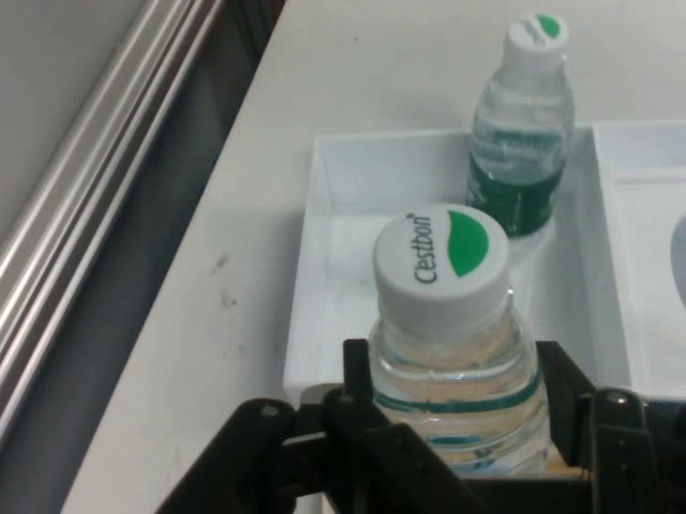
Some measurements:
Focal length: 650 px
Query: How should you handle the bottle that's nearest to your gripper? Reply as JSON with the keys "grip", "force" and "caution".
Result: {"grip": "close the jaws on opposite sides of the body, below the cap", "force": "gentle but firm", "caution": "squeezing too hard could dent the thin wall, so keep it upright and move it smoothly"}
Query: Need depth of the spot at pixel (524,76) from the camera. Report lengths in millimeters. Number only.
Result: 354
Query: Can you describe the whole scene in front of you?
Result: I'm looking down at a pale surface with a shallow white tray on it, and a bottle with a white and green cap stands in the tray. Another bottle with a similar cap is close to me, between the black jaws of my gripper. A metallic rail or frame runs along the left side, next to a dark gap.
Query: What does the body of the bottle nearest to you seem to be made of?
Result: It seems to be made of clear, thin plastic.
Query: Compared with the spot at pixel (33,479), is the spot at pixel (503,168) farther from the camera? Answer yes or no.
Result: no
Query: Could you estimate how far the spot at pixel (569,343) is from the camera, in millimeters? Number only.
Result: 445
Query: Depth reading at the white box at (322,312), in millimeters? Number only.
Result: 480
